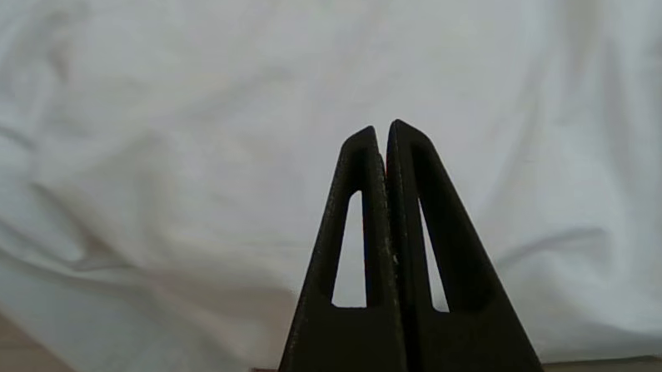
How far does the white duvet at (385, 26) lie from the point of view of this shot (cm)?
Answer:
28.2
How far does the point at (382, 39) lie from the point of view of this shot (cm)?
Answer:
27.9
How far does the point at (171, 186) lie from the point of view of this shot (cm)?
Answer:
27.5
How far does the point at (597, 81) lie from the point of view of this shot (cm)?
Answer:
25.1
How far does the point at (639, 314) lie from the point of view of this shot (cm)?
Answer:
22.7
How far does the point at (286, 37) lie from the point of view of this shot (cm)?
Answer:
28.4
